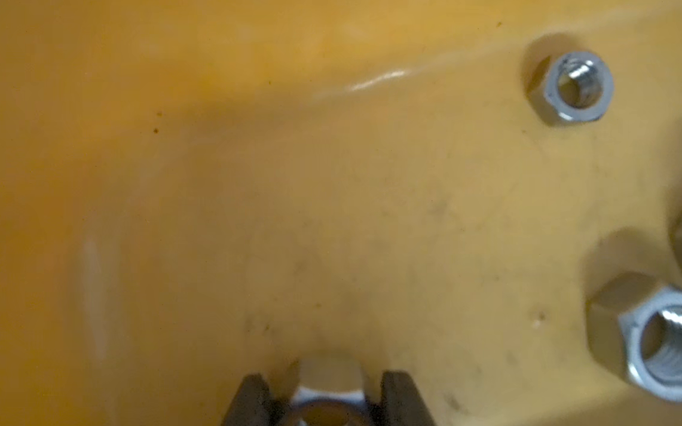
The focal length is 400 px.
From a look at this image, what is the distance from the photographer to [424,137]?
0.10m

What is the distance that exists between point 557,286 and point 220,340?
3.39 inches

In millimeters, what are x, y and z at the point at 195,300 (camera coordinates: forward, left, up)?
(101, 36, -20)

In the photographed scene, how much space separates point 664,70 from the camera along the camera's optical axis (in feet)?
0.35

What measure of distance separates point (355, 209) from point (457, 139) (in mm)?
31

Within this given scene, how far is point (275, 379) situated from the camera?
4.04 inches

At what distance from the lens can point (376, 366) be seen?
0.349 ft

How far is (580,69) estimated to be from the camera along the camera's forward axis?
0.329ft

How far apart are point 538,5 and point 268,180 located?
0.08m

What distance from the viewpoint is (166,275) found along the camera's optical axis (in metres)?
0.10

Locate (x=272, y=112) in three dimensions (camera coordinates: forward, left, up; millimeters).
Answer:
(98, 17, 24)

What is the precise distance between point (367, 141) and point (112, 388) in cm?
8.5

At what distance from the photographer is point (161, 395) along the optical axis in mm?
102

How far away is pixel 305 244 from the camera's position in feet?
0.34
